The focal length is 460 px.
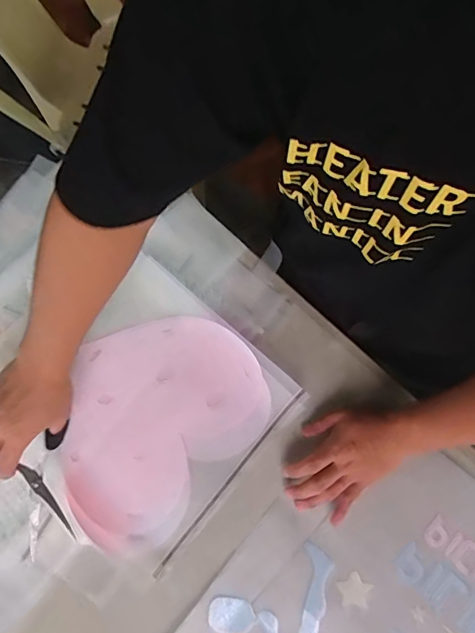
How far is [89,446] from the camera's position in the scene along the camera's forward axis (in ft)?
1.940

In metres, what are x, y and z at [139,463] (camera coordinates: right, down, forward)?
(-0.127, 0.192, 0.597)

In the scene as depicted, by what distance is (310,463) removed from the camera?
22.12 inches

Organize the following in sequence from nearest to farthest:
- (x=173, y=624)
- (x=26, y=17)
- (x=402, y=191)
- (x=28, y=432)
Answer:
(x=402, y=191), (x=28, y=432), (x=173, y=624), (x=26, y=17)

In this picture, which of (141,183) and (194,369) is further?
(194,369)

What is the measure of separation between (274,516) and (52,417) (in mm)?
303

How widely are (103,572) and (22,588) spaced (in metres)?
0.096

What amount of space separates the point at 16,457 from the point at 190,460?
0.209 meters

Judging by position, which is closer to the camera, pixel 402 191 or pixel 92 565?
pixel 402 191

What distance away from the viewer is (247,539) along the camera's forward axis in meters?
0.583

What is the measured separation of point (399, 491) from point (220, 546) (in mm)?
238

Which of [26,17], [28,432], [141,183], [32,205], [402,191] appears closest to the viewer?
[402,191]

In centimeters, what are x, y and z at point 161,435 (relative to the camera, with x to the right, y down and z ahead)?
(-10.0, 15.7, 60.5)

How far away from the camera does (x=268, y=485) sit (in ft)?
1.956

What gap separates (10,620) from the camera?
0.544 m

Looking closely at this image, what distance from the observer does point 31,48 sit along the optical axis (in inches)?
38.21

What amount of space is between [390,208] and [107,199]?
0.205 m

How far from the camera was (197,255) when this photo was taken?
0.636m

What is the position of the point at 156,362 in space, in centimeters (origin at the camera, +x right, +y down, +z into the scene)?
(-10.9, 6.2, 61.7)

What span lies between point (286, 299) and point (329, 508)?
0.274 metres

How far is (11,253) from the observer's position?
633 millimetres

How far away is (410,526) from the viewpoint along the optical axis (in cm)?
57.9

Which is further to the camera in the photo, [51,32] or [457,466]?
[51,32]
